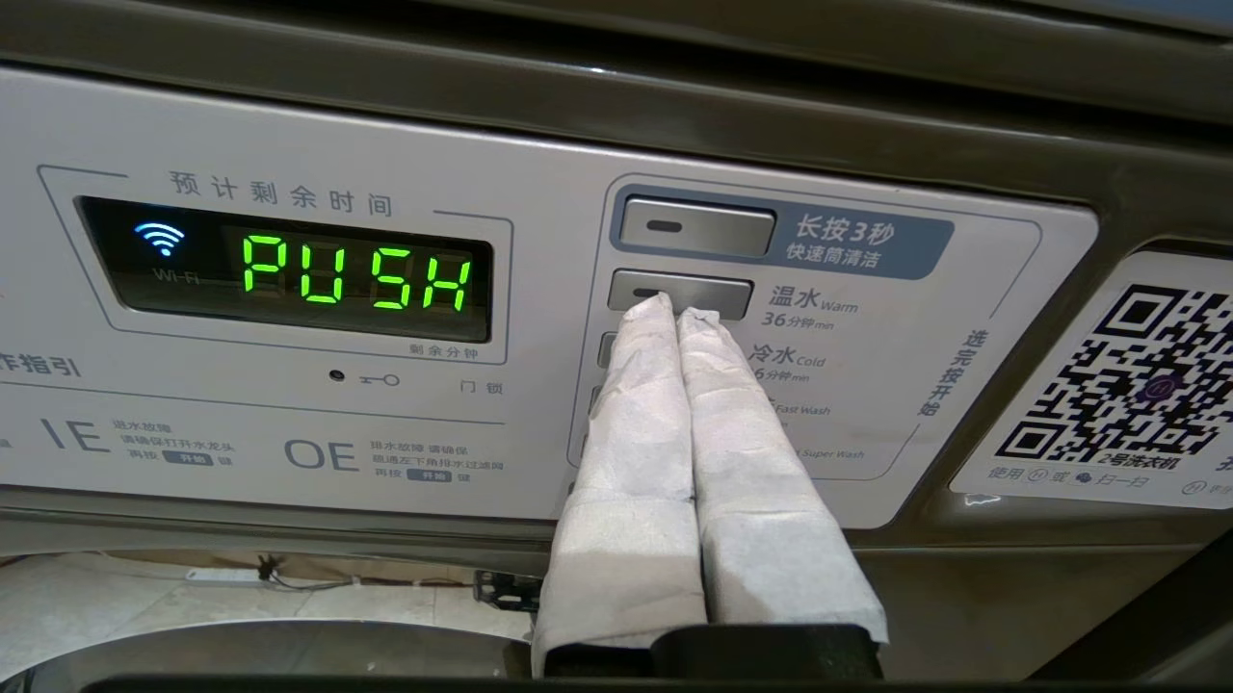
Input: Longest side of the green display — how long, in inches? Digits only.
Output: 2.8
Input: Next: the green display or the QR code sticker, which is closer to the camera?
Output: green display
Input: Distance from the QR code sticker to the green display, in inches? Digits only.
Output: 7.3
